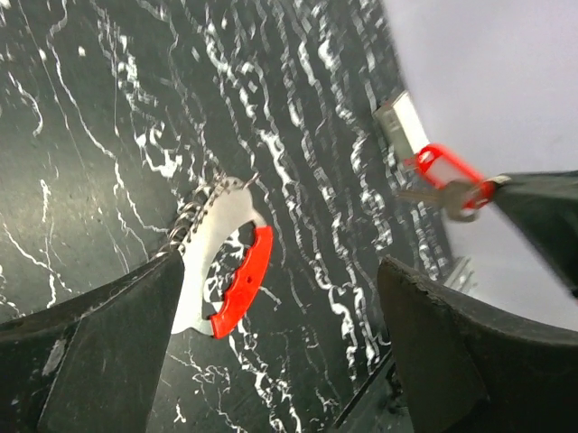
> A gripper starting at the camera moves straight at a fixed speed. Which of the red grip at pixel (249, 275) or the small metal key at pixel (454, 194) takes more time to reach?
the red grip
> Seen from the camera, which direction should I sweep my arm to get from the small metal key at pixel (454, 194) over to the red grip: right or left?
left
> Would a depth camera at this viewpoint give the small metal key at pixel (454, 194) a greater depth reading than the red grip?
no
